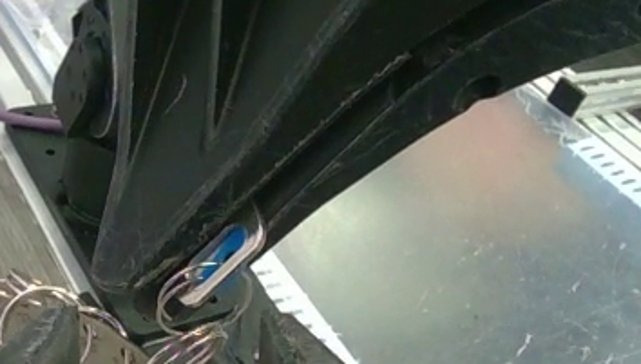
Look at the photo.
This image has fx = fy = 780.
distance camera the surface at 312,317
0.454 metres.

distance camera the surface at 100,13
0.357 metres.

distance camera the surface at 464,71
0.150 metres.

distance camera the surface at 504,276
0.545 metres.

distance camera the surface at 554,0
0.141 metres.

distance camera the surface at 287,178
0.151 metres.

